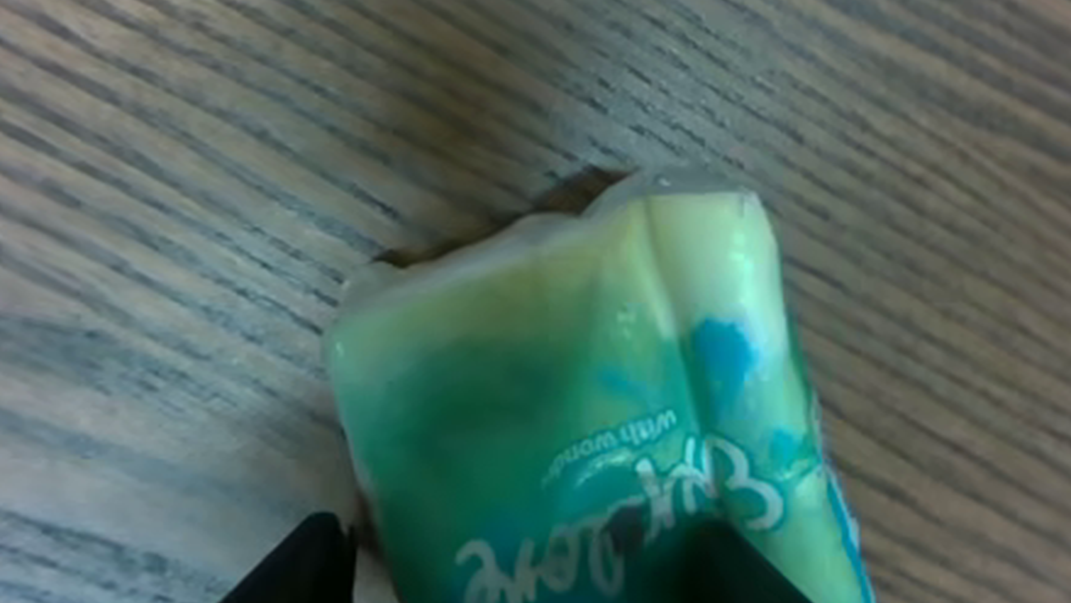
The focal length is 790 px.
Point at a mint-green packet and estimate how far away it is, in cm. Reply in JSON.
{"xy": [574, 386], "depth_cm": 8.1}
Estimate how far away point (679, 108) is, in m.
0.102
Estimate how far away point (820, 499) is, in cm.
8.7
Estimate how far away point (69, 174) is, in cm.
9.6
